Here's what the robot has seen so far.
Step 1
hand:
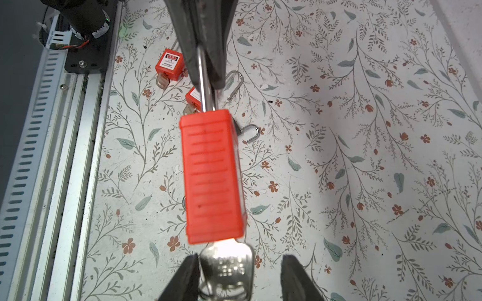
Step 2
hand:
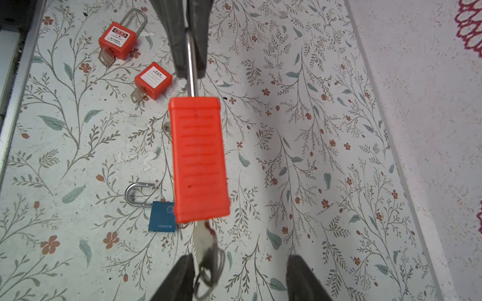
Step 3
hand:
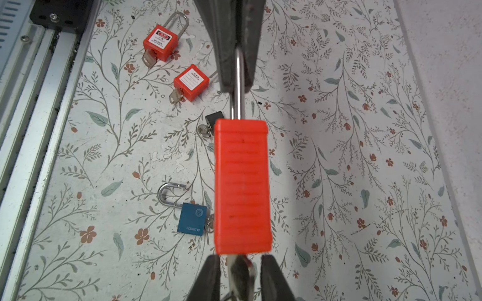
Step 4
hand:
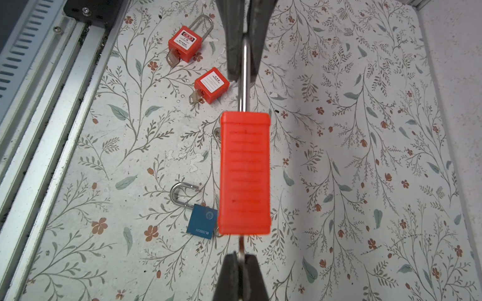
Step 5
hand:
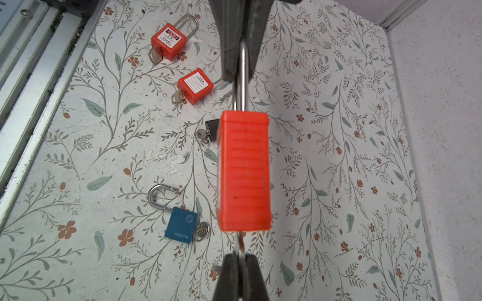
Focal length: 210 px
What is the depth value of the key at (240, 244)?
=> Looks like 9.0 cm.
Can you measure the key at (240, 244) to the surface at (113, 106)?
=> I'd say 29.8 cm.
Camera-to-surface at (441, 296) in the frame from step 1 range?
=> 30.3 cm, roughly.
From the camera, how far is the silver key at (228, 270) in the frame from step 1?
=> It's 8.7 cm away.
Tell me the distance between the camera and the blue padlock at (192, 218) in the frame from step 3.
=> Somewhere near 29.0 cm.
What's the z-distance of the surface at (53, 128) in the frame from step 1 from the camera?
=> 35.0 cm, roughly.
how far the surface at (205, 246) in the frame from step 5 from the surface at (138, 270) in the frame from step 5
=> roughly 8.6 cm
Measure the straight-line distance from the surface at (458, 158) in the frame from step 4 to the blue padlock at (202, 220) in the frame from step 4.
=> Best guess: 59.7 cm.
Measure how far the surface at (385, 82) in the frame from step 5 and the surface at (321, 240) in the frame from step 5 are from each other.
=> Around 46.2 cm, point to point.
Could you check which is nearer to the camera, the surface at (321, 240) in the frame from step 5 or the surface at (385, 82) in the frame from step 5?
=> The surface at (321, 240) in the frame from step 5 is nearer.
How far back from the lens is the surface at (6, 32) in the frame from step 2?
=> I'd say 30.4 cm.
